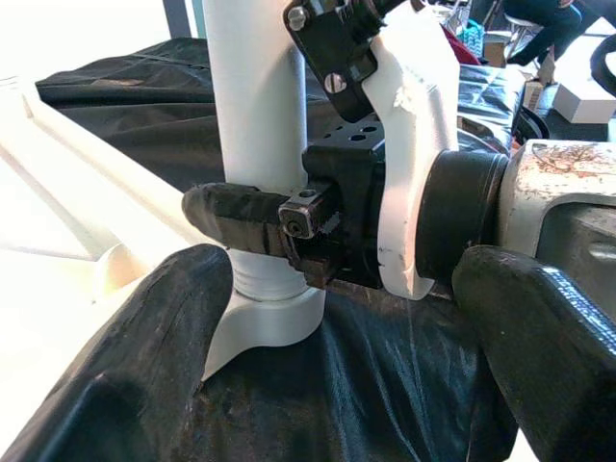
Input: what is distance of the surface at (230, 154) to the camera
Round it.
Output: About 6 inches.
Input: Give me the depth of the surface at (166, 267). Round it.
Output: About 3 inches.
Input: distance the surface at (145, 250) and the surface at (107, 273)
Round it.
Output: About 1 inch.
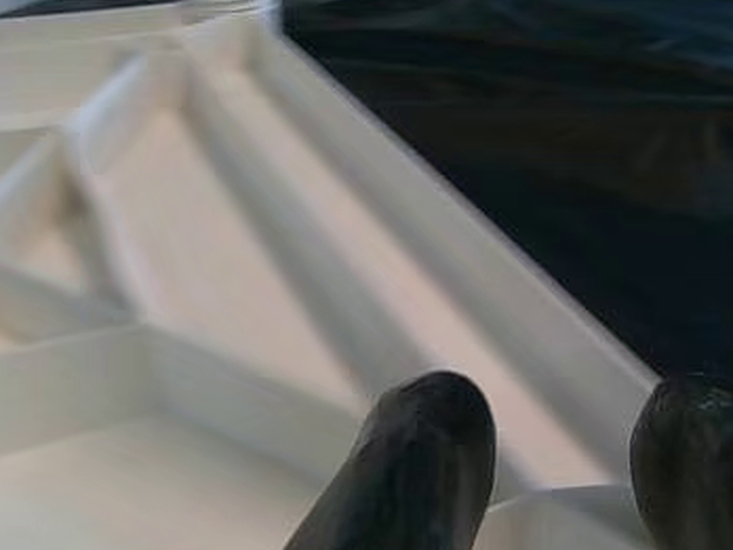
Input: what is distance of the surface at (651, 186) to the camera
Round it.
Output: About 14 inches.
Input: Give me the depth of the surface at (723, 154). Round it.
Output: About 15 inches.
Input: distance the surface at (712, 100) and the surface at (723, 154)
Round it.
Output: About 3 inches.
